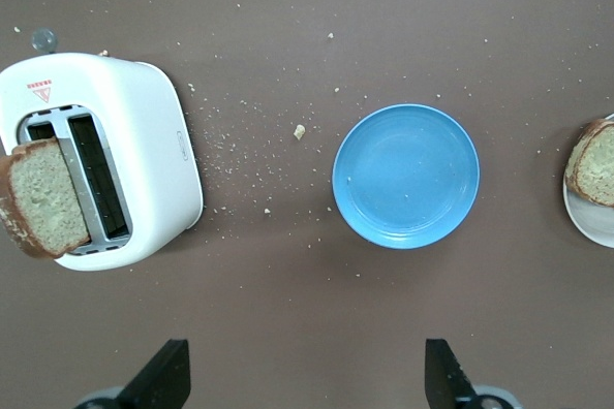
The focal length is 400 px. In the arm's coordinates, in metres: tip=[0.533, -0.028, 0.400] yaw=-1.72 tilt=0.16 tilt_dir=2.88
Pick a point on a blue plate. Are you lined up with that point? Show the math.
Blue plate: at (405, 168)
Where the gripper would land: (331, 169)
Offset right in the image ~ 0.102 m
Offset up in the image ~ 0.000 m
Image right, in the arm's axes = (cos(yaw), sin(yaw)) = (cos(-1.72), sin(-1.72)) = (-0.149, -0.989)
Image up, in the arm's axes = (-sin(yaw), cos(yaw)) = (0.989, -0.149)
Move = offset right * image right + offset up * image up = 0.102 * (-0.149, -0.989) + 0.000 * (0.989, -0.149) = (-0.015, -0.101) m
Goal = tip + move = (0.533, -0.028) + (-0.015, -0.101) = (0.518, -0.129) m
Length of the move = sqrt((-0.015)**2 + (-0.101)**2) = 0.102 m
Lined up (within 0.02 m)? 0.102 >= 0.02, so no
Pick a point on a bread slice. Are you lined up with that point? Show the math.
Bread slice: at (39, 208)
Where the gripper would land: (331, 169)
Offset right in the image ~ -0.259 m
Offset up in the image ~ 0.009 m, after correcting for the viewing angle (in raw pixels, the point is below the landing spot)
Image right, in the arm's axes = (cos(yaw), sin(yaw)) = (cos(-1.72), sin(-1.72)) = (-0.149, -0.989)
Image up, in the arm's axes = (-sin(yaw), cos(yaw)) = (0.989, -0.149)
Move = offset right * image right + offset up * image up = -0.259 * (-0.149, -0.989) + 0.009 * (0.989, -0.149) = (0.047, 0.255) m
Goal = tip + move = (0.533, -0.028) + (0.047, 0.255) = (0.580, 0.227) m
Length of the move = sqrt(0.047**2 + 0.255**2) = 0.259 m
Lined up (within 0.02 m)? 0.259 >= 0.02, so no
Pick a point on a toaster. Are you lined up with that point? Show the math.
Toaster: at (111, 109)
Where the gripper would land: (331, 169)
Offset right in the image ~ -0.209 m
Offset up in the image ~ 0.093 m
Image right, in the arm's axes = (cos(yaw), sin(yaw)) = (cos(-1.72), sin(-1.72)) = (-0.149, -0.989)
Image up, in the arm's axes = (-sin(yaw), cos(yaw)) = (0.989, -0.149)
Move = offset right * image right + offset up * image up = -0.209 * (-0.149, -0.989) + 0.093 * (0.989, -0.149) = (0.123, 0.193) m
Goal = tip + move = (0.533, -0.028) + (0.123, 0.193) = (0.656, 0.165) m
Length of the move = sqrt(0.123**2 + 0.193**2) = 0.229 m
Lined up (within 0.02 m)? 0.229 >= 0.02, so no
